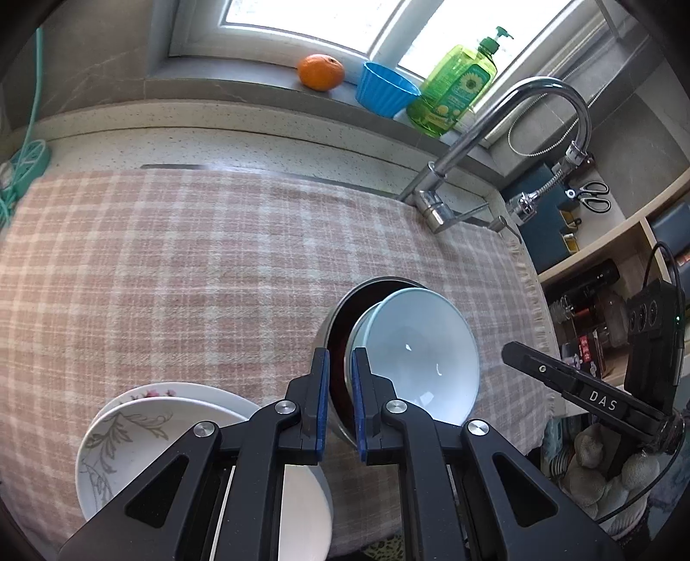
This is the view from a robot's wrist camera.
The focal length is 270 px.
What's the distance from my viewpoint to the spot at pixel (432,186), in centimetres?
35.1 centimetres from the camera.

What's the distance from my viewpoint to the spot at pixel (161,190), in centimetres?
22.9 centimetres from the camera.

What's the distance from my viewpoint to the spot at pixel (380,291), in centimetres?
18.2 centimetres from the camera.

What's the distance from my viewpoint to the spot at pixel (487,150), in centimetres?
59.4 centimetres from the camera.

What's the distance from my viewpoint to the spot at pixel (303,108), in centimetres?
35.4 centimetres from the camera.

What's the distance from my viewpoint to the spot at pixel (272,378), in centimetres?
20.9 centimetres from the camera.

